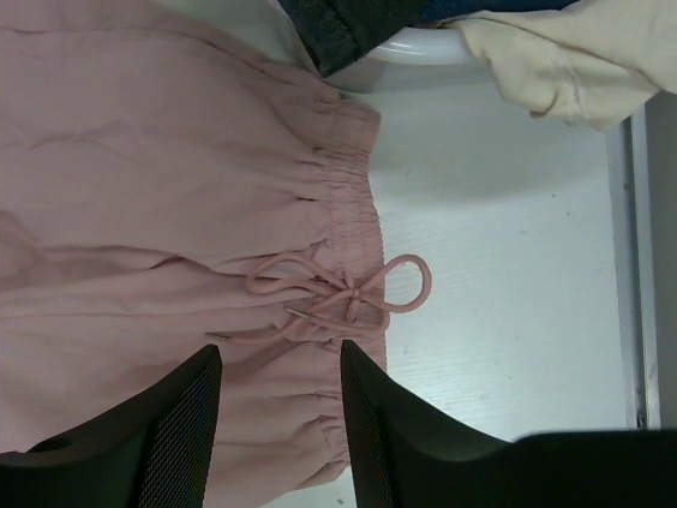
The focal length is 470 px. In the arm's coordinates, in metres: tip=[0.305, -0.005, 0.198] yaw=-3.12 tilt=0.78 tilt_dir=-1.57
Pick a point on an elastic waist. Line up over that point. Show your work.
Elastic waist: pixel (347, 204)
Spot straight below the gripper: (284, 301)
Error right in the picture ≈ 0.040 m
Error up in the picture ≈ 0.060 m
Picture right, in the arm's axes = (cos(yaw), sin(yaw)) = (cos(-3.12), sin(-3.12)) = (-1.000, -0.022)
Picture up, in the arm's axes = (-sin(yaw), cos(yaw)) = (0.022, -1.000)
Move = error right × picture right + error up × picture up = 0.040 × (-1.000, -0.022) + 0.060 × (0.022, -1.000) = (-0.039, -0.061) m
New position = tip + move = (0.305, -0.005) + (-0.039, -0.061) = (0.266, -0.066) m
Distance to move = √((-0.039)² + (-0.061)²) = 0.072 m
Lined up before the move (within 0.02 m)? 0.072 ≥ 0.02, so no
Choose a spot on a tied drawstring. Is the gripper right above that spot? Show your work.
Tied drawstring: pixel (347, 294)
Spot straight below the gripper: (284, 301)
Error right in the picture ≈ 0.039 m
Error up in the picture ≈ 0.003 m
Picture right, in the arm's axes = (cos(yaw), sin(yaw)) = (cos(-3.12), sin(-3.12)) = (-1.000, -0.022)
Picture up, in the arm's axes = (-sin(yaw), cos(yaw)) = (0.022, -1.000)
Move = error right × picture right + error up × picture up = 0.039 × (-1.000, -0.022) + 0.003 × (0.022, -1.000) = (-0.039, -0.004) m
New position = tip + move = (0.305, -0.005) + (-0.039, -0.004) = (0.266, -0.009) m
Distance to move = √((-0.039)² + (-0.004)²) = 0.039 m
Lined up (within 0.02 m)? 0.039 ≥ 0.02, so no
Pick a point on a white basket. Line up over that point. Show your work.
White basket: pixel (413, 49)
Spot straight below the gripper: (284, 301)
Error right in the picture ≈ 0.051 m
Error up in the picture ≈ 0.106 m
Picture right, in the arm's axes = (cos(yaw), sin(yaw)) = (cos(-3.12), sin(-3.12)) = (-1.000, -0.022)
Picture up, in the arm's axes = (-sin(yaw), cos(yaw)) = (0.022, -1.000)
Move = error right × picture right + error up × picture up = 0.051 × (-1.000, -0.022) + 0.106 × (0.022, -1.000) = (-0.049, -0.107) m
New position = tip + move = (0.305, -0.005) + (-0.049, -0.107) = (0.256, -0.112) m
Distance to move = √((-0.049)² + (-0.107)²) = 0.118 m
Lined up before the move (within 0.02 m)? 0.118 ≥ 0.02, so no
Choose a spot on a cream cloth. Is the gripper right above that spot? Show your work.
Cream cloth: pixel (557, 61)
Spot straight below the gripper: (284, 301)
Error right in the picture ≈ 0.105 m
Error up in the picture ≈ 0.101 m
Picture right, in the arm's axes = (cos(yaw), sin(yaw)) = (cos(-3.12), sin(-3.12)) = (-1.000, -0.022)
Picture up, in the arm's axes = (-sin(yaw), cos(yaw)) = (0.022, -1.000)
Move = error right × picture right + error up × picture up = 0.105 × (-1.000, -0.022) + 0.101 × (0.022, -1.000) = (-0.103, -0.103) m
New position = tip + move = (0.305, -0.005) + (-0.103, -0.103) = (0.202, -0.108) m
Distance to move = √((-0.103)² + (-0.103)²) = 0.146 m
Lined up (within 0.02 m)? 0.146 ≥ 0.02, so no
